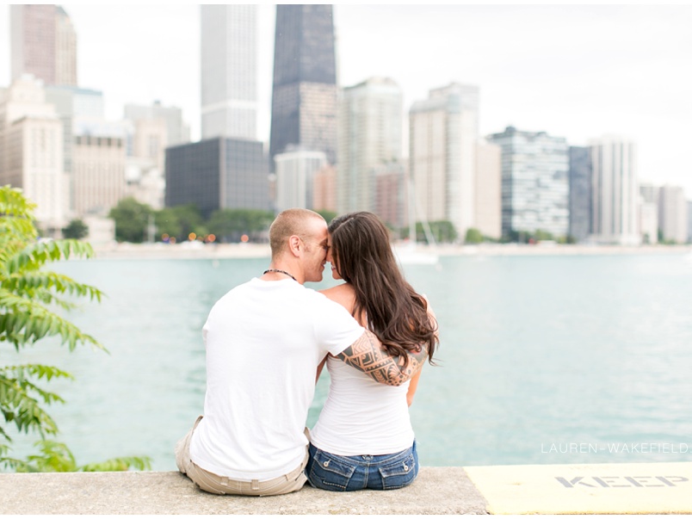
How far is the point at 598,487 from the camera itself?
3.55m

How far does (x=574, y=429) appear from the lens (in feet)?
56.8

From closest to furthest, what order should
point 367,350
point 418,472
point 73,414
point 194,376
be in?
1. point 367,350
2. point 418,472
3. point 73,414
4. point 194,376

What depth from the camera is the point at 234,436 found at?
10.7 feet

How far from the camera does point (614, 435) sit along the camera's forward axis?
16771 millimetres

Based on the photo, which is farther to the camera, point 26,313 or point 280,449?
point 26,313

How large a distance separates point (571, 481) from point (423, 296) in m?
1.16

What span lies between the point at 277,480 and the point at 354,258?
102cm

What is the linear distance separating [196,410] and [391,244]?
1600cm

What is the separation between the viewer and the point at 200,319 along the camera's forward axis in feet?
130

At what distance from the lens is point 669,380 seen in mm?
23362

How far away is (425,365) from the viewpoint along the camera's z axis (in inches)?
1040

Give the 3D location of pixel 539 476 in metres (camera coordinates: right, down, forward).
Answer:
(0.93, 1.05, 3.72)

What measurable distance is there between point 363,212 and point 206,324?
2.75 ft

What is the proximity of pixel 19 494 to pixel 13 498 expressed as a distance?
0.06 meters

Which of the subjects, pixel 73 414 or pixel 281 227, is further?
pixel 73 414

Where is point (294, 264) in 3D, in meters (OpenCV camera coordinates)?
(-0.22, 0.02, 3.28)

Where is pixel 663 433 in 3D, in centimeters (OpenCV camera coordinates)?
(700, 384, 1697)

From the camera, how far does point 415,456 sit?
3577mm

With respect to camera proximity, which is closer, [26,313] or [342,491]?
[342,491]

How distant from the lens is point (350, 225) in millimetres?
3326

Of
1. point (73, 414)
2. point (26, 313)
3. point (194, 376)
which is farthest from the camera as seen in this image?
point (194, 376)

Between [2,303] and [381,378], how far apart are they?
119 inches
